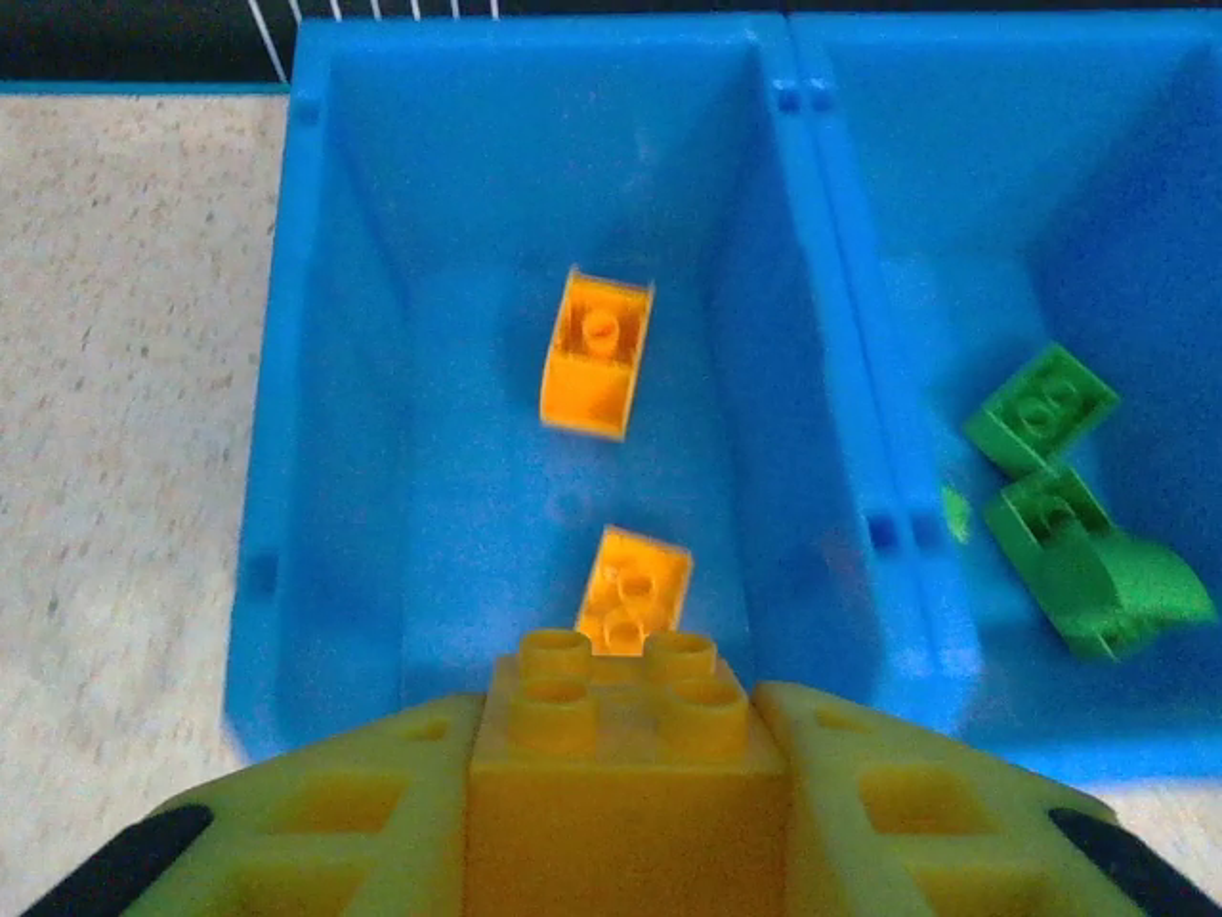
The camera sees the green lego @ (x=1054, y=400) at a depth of 29 cm.
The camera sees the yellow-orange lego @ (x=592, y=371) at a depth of 26 cm.
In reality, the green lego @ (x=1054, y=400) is 3 cm wide.
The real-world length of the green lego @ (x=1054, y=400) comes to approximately 5 cm.
